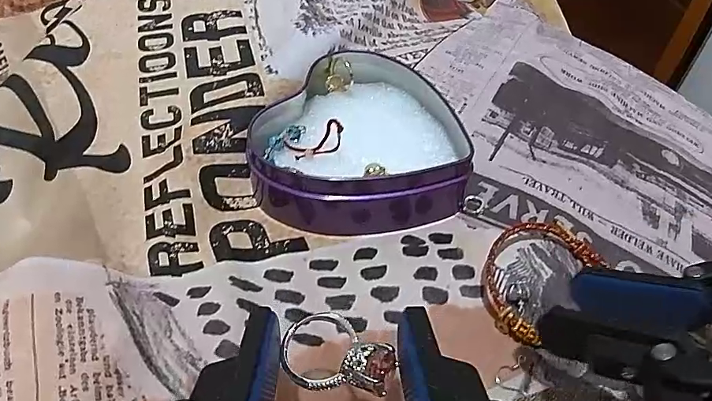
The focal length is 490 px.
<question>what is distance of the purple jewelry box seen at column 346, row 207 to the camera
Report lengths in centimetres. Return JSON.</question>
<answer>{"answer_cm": 20}</answer>
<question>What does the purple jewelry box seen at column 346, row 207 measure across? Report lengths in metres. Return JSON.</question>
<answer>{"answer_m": 0.10}</answer>
